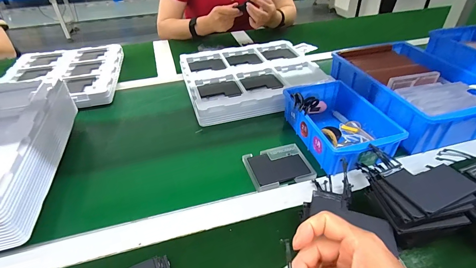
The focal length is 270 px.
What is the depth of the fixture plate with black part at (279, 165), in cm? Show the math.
Edges: (248, 174), (307, 160)
Real size ≈ 10.3 cm
Size in the image = √((307 - 248)² + (174 - 160)²) = 61 px
Distance from the camera = focal length × real size / size in the image = 270 × 10.3 / 61 = 45.6 cm
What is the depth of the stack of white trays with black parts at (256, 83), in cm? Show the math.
Edges: (192, 105), (333, 78)
Real size ≈ 35.4 cm
Size in the image = √((333 - 192)² + (105 - 78)²) = 144 px
Distance from the camera = focal length × real size / size in the image = 270 × 35.4 / 144 = 66.4 cm
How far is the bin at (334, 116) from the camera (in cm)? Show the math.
Edges: (301, 86), (391, 156)
Real size ≈ 21.0 cm
Size in the image = √((391 - 301)² + (156 - 86)²) = 114 px
Distance from the camera = focal length × real size / size in the image = 270 × 21.0 / 114 = 49.7 cm
